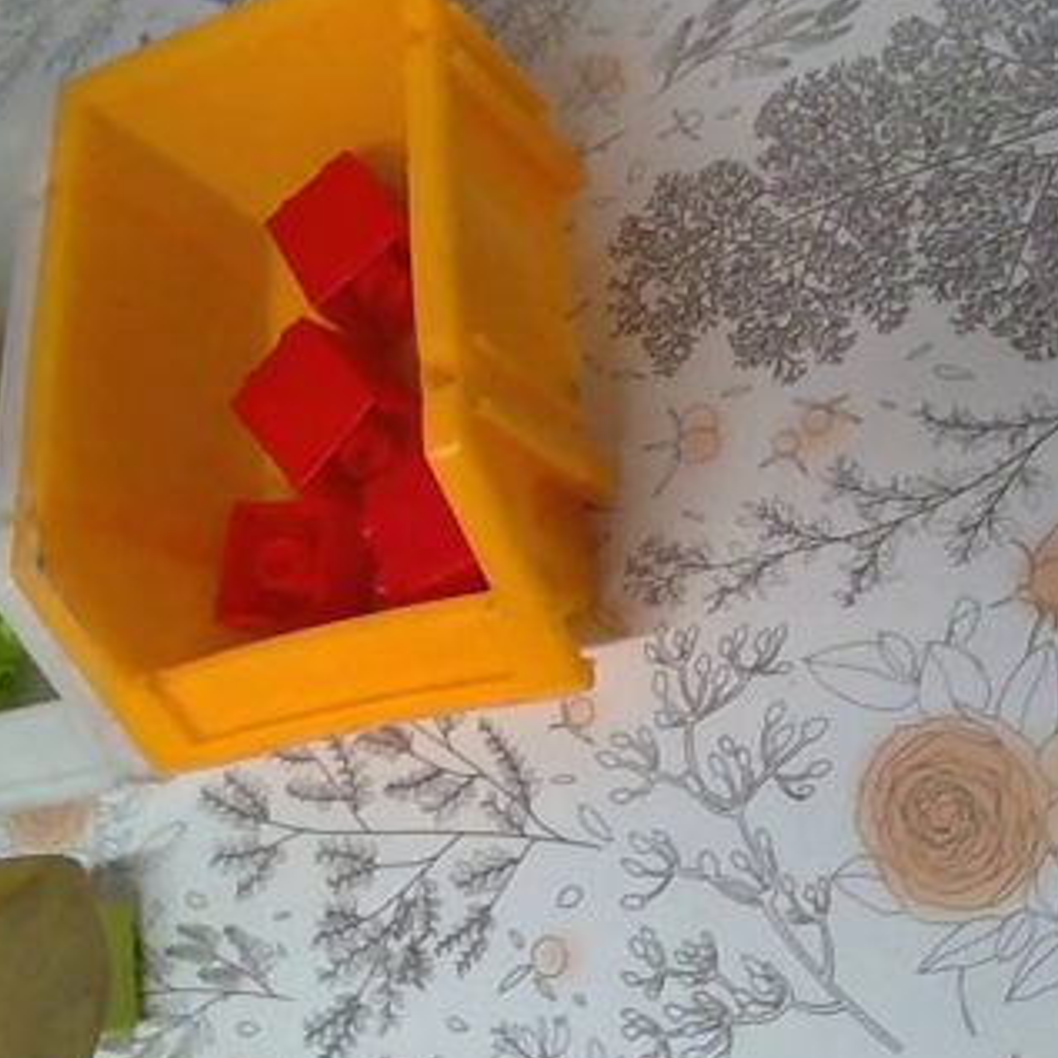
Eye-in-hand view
<question>From this photo, how wide is the orange bin? Measure in inches.</question>
<answer>I'd say 5.2 in.</answer>
<question>Tell me the distance between the camera and the orange bin. Measure in inches.</question>
<answer>It's 14.1 in away.</answer>
